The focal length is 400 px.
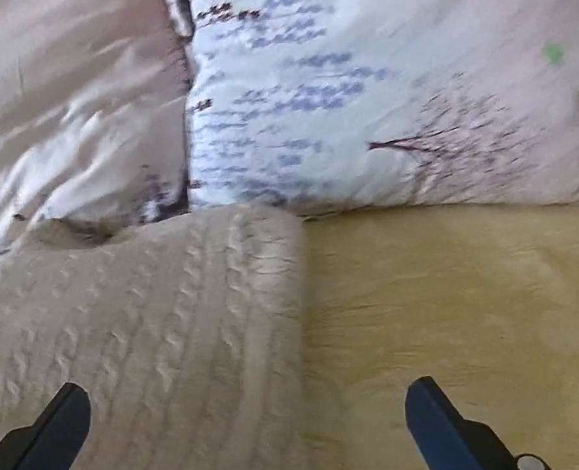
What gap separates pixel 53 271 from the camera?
0.24m

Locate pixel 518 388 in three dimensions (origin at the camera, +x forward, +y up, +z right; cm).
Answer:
(17.9, -7.8, 12.6)

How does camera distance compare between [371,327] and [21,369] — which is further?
[371,327]

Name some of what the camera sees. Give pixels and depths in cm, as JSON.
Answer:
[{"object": "pillows", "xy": [380, 65], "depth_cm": 26.8}, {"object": "folded knit sweater", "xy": [146, 363], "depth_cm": 17.6}]

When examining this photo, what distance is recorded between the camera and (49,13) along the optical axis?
0.28 meters

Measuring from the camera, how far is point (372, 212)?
1.084ft

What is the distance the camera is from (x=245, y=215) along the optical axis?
0.27 metres

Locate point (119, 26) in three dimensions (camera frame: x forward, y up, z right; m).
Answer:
(0.305, 0.194, -0.147)

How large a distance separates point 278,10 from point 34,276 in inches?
10.64

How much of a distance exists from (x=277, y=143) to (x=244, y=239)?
89 millimetres

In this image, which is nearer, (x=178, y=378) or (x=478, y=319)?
(x=178, y=378)

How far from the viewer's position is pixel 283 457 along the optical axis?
137mm

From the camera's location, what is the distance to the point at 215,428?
14.9 centimetres

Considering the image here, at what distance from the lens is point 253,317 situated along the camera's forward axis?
19.4cm

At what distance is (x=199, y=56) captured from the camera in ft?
1.04

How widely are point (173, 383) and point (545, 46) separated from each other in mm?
348

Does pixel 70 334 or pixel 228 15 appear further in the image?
pixel 228 15

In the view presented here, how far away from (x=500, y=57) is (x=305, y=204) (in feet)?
0.64
